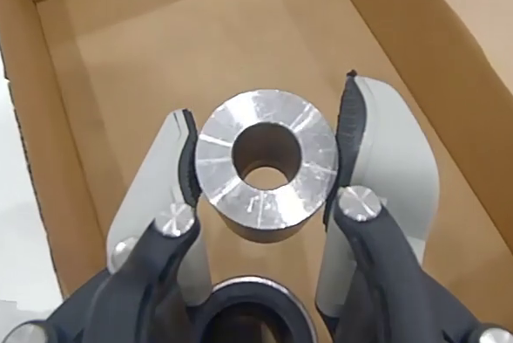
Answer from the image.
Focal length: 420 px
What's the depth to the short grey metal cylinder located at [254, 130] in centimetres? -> About 11.5 cm.
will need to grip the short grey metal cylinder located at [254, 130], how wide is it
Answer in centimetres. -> About 3.7 cm.
